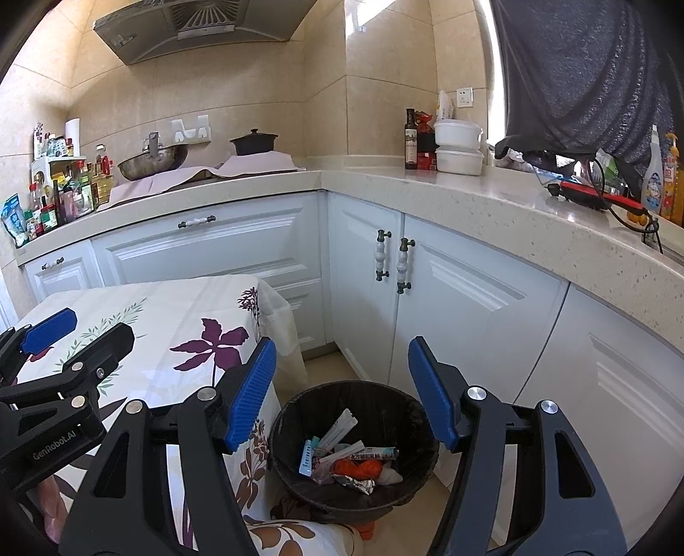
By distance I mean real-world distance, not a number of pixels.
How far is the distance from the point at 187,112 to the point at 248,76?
0.343 metres

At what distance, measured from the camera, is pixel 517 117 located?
2.249 feet

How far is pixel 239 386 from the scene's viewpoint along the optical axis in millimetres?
83

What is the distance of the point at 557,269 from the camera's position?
0.215m

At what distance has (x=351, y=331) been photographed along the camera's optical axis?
886 mm

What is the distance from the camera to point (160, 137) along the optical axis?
2.824ft

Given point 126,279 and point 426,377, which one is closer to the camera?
point 426,377

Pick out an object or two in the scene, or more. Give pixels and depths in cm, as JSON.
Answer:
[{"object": "cloth-covered table", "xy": [171, 308], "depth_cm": 39.4}, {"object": "beige L-shaped counter", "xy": [470, 193], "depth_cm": 30.4}, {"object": "black trash bin", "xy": [411, 411], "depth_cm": 42.0}, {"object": "orange scrap", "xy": [361, 466], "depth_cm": 38.3}]

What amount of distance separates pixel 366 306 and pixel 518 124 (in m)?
0.871

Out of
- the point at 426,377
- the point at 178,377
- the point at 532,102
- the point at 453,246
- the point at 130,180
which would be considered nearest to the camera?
the point at 426,377

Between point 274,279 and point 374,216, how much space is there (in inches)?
17.00

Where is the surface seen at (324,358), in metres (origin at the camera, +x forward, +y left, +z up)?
(1.089, 0.078, -0.349)

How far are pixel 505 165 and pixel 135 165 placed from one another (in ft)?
4.304

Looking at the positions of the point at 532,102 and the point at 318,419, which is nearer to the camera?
the point at 318,419

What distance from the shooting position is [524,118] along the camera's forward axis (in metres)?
0.658

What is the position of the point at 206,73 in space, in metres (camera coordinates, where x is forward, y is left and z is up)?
(0.865, 0.659, 0.978)

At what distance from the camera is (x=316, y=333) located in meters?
1.045

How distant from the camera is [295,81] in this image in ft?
3.512
